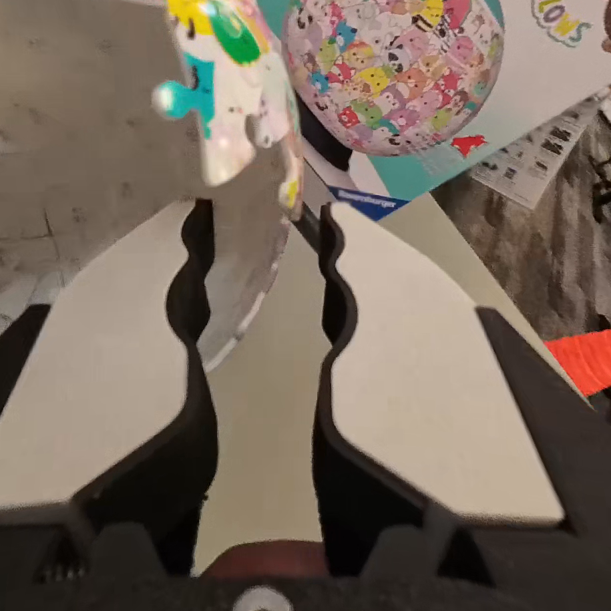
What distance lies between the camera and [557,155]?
2.011m

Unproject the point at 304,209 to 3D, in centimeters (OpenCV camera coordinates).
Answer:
(-0.1, -5.9, 31.8)

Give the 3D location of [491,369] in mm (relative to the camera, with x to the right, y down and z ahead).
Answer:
(28, 9, 85)

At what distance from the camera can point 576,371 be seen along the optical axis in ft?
5.667

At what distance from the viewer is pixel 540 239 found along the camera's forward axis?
2.854 meters

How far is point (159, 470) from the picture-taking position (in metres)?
0.069

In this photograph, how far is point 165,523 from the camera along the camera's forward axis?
76mm

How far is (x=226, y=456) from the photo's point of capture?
0.219 m

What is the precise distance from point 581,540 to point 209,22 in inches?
3.49

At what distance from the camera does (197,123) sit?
0.083 metres

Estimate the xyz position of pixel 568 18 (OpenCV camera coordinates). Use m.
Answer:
(0.121, -0.134, 0.245)

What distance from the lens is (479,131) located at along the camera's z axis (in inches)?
11.40

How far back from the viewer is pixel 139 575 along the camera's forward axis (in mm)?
57
